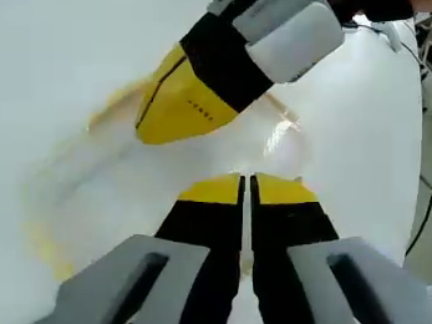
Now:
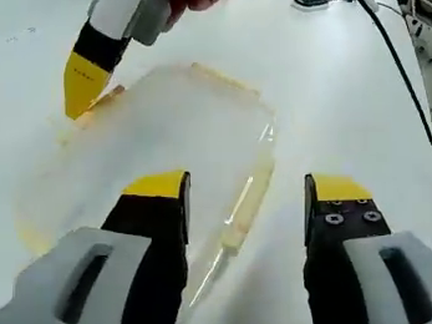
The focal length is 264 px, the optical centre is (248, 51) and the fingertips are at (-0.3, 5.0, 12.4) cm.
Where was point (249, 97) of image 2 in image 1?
[285, 120]
